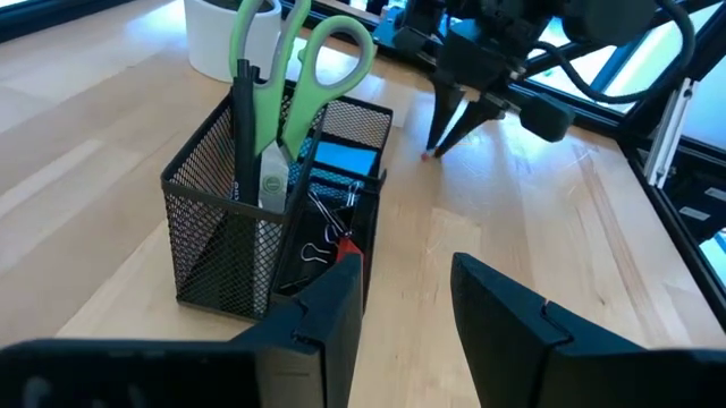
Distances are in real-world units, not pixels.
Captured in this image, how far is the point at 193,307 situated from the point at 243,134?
112 mm

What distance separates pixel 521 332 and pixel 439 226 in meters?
0.274

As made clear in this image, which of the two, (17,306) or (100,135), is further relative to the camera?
(100,135)

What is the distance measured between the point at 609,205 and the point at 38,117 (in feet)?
1.890

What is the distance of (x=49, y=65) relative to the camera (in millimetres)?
339

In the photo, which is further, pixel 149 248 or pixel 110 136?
pixel 110 136

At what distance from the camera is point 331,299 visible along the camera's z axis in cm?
7.4

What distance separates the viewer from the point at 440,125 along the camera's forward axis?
388 millimetres

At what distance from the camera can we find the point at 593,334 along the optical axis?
60 mm

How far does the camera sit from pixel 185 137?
32.3 cm

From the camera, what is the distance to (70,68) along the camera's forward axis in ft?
1.127

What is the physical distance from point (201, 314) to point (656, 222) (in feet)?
1.635

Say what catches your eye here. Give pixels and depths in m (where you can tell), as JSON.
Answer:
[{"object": "red eraser", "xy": [425, 155], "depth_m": 0.411}, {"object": "black mesh organizer", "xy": [216, 244]}]

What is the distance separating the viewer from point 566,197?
427 millimetres

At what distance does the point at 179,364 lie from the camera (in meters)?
0.035

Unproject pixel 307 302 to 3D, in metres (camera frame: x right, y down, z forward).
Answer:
(-0.012, 0.019, 0.073)

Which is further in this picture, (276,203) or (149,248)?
(149,248)

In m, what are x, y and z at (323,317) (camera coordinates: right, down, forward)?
(-0.008, 0.020, 0.066)
